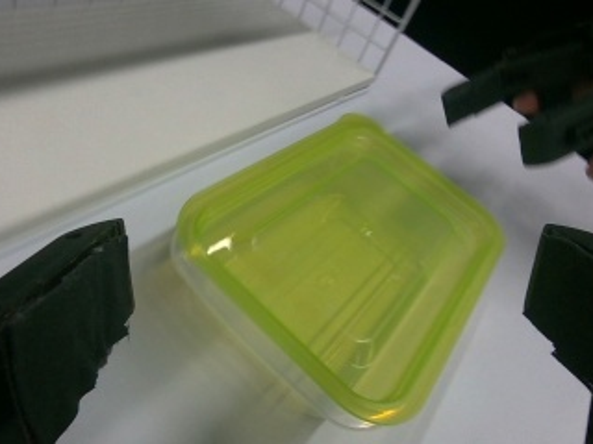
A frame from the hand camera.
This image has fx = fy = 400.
Query: closer to camera: pixel column 154, row 356 or pixel column 560, row 87? Format: JSON
Result: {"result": "pixel column 154, row 356"}
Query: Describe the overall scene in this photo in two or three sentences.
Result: A clear plastic container with a translucent yellow-green lid sits on a white surface. Behind it is a long white box-like object or panel, with part of a white wire grid near the top. Dark gripper parts show at the left and right edges, and another dark jaw-like device appears at the upper right.
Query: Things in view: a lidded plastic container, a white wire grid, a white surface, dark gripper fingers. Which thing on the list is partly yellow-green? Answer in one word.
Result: Container
Query: Depth to the container at column 334, row 269, please. (Unit: centimetres) Format: JSON
Result: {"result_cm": 22.5}
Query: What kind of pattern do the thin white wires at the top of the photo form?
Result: A grid
Query: How much distance separates the camera from pixel column 504, row 365 (centimetres)? Format: JSON
Result: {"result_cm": 22.5}
Query: Say the depth of pixel column 171, row 322. (Unit: centimetres) Format: JSON
Result: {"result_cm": 17.4}
